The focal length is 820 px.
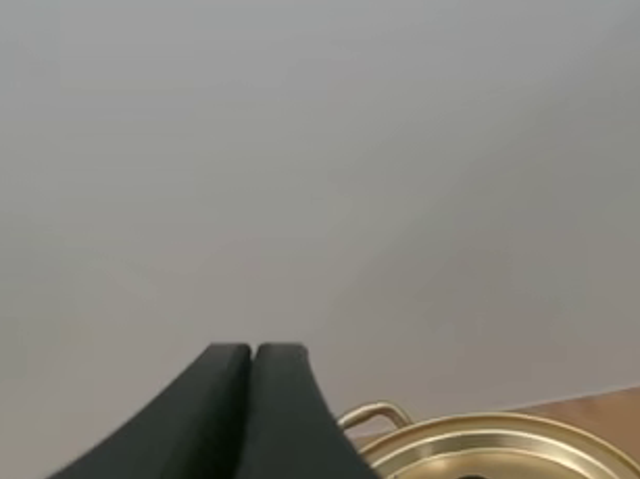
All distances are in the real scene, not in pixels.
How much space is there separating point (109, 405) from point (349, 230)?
7.88 inches

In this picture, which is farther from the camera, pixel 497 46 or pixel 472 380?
pixel 472 380

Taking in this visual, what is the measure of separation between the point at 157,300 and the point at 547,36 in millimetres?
294

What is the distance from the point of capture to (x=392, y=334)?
0.552 meters

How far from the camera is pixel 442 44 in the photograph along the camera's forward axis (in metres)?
0.475

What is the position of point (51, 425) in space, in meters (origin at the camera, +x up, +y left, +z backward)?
(-0.124, 0.180, -0.559)

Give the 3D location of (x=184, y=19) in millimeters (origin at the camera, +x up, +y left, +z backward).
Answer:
(126, 77, -458)

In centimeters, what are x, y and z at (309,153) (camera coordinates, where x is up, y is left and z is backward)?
(5.3, 0.6, -49.6)

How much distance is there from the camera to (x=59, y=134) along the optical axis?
1.578 feet

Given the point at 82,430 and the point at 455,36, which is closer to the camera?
the point at 455,36

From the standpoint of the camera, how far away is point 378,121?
1.613 feet

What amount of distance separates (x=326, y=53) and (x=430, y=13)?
0.065 metres

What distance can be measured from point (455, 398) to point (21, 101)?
34.5cm

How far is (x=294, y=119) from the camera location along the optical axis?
0.487 metres

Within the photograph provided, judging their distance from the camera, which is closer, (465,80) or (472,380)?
(465,80)

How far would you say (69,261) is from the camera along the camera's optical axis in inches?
20.23

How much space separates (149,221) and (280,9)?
0.507 ft

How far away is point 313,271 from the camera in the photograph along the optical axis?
20.83 inches

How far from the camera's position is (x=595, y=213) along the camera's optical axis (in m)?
0.529

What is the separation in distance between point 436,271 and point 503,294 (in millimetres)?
50

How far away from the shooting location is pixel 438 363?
22.16 inches
